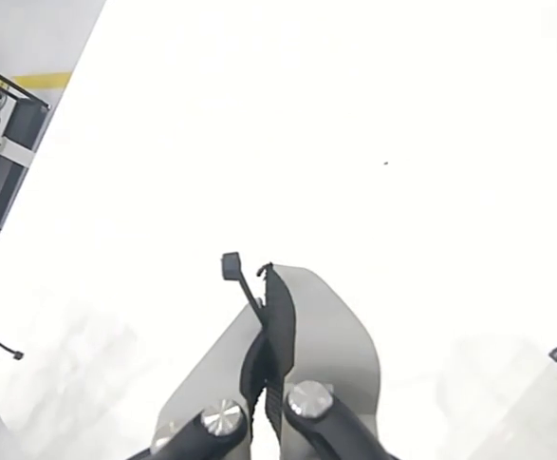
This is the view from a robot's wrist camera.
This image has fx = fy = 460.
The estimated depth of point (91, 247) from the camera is 0.467 meters.
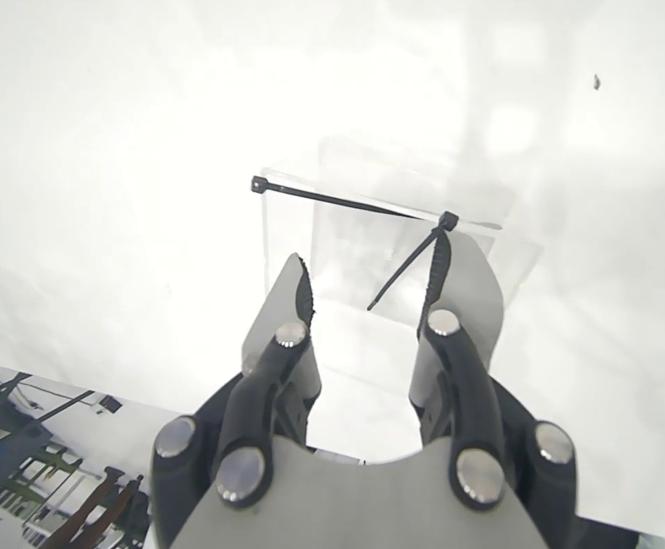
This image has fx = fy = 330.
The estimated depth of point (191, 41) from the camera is 0.130 meters.
